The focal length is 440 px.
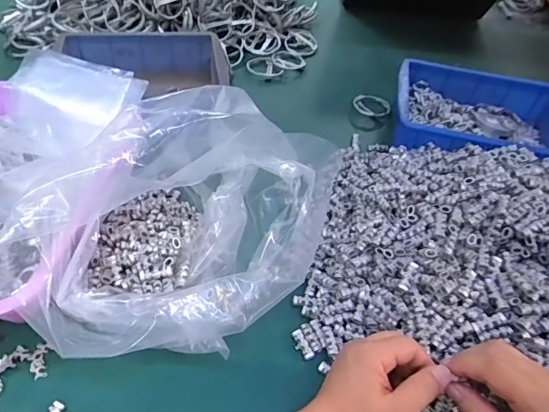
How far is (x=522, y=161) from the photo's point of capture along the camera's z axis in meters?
0.556

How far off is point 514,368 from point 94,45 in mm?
676

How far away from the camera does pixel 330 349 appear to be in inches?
17.04

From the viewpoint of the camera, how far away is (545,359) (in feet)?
1.334

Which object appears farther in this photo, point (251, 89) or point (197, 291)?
point (251, 89)

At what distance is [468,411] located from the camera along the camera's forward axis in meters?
0.348

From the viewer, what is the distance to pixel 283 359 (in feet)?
1.415

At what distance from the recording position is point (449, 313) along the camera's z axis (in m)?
0.431

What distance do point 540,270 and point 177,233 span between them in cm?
36.4

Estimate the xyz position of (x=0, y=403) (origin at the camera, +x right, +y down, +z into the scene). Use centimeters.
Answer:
(-23.8, 17.1, 37.2)

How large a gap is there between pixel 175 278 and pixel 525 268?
1.132ft

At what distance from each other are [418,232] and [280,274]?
0.499 feet

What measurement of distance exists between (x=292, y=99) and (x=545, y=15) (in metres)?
0.582

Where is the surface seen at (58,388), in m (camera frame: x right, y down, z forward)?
(-0.192, 0.162, 0.384)

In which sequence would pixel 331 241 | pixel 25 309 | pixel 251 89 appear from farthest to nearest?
pixel 251 89 > pixel 331 241 > pixel 25 309

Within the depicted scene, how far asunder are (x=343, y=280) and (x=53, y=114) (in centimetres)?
40.1

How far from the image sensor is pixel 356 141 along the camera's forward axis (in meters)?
0.659

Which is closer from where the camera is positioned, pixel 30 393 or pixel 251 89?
pixel 30 393

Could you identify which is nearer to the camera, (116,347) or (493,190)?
(116,347)

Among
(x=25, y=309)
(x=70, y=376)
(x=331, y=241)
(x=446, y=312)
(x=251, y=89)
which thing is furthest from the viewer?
(x=251, y=89)

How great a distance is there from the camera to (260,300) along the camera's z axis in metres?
0.406

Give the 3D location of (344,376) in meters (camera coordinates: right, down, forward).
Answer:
(0.053, 0.128, 0.338)

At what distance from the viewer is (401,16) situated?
3.181 feet
